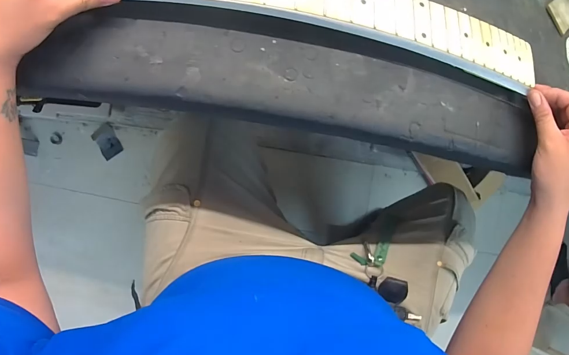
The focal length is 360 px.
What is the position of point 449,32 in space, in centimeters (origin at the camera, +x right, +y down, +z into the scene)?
(16.8, -14.1, 30.4)

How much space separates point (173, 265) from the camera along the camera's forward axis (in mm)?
480

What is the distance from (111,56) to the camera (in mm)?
284

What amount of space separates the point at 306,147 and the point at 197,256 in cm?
59.2

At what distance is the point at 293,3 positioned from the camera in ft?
0.928

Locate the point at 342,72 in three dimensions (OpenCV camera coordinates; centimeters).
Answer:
(5.6, -9.8, 32.1)

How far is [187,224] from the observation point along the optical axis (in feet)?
1.578

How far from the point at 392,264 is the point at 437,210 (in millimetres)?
140

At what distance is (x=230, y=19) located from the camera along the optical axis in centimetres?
30.0

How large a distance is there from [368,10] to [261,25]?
0.100 metres

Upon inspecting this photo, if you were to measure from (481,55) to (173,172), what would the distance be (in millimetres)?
427

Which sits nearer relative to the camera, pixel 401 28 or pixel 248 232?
pixel 401 28

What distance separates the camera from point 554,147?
0.985ft

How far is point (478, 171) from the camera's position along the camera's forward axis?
3.138ft

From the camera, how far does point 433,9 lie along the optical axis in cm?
30.4

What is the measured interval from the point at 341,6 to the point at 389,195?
35.24 inches

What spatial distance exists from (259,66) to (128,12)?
0.453 feet

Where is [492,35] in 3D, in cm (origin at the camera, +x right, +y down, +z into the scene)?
(23.1, -15.1, 31.6)

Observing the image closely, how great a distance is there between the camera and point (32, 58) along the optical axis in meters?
0.274
